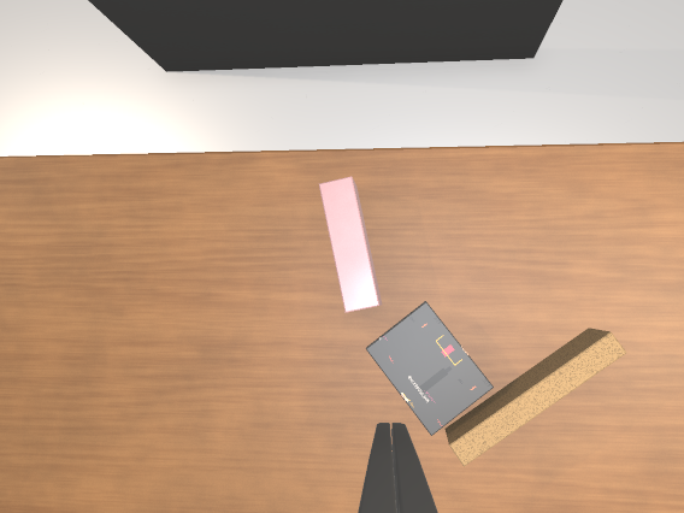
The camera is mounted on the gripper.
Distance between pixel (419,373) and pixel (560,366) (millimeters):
92 millimetres
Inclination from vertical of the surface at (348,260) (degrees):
90 degrees
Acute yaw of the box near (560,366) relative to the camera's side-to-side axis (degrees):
35 degrees
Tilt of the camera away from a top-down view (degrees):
8 degrees
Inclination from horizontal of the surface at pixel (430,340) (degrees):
0 degrees
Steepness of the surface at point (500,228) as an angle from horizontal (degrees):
0 degrees
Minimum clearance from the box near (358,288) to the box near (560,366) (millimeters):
98 millimetres
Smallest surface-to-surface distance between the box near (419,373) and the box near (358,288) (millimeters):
17 millimetres
